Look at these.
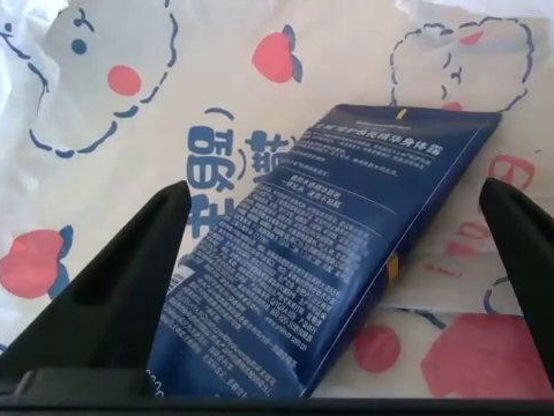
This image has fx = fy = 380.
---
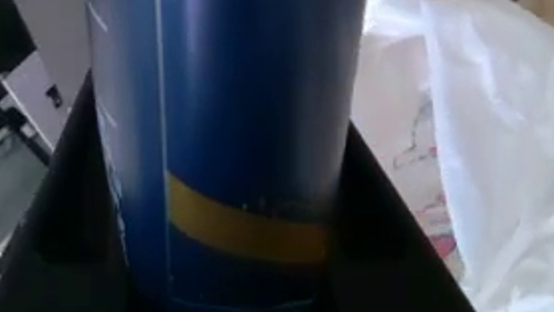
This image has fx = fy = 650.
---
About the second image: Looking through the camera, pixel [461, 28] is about 35.5 centimeters away.
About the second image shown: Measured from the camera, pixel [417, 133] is 55.6 centimeters away.
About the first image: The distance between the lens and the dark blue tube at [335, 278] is 12.8 centimeters.
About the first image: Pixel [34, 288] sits 15.1 centimeters from the camera.
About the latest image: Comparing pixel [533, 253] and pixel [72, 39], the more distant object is pixel [72, 39].
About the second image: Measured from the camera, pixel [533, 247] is 33.2 centimeters away.
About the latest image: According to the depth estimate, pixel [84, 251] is 7.8 centimeters from the camera.
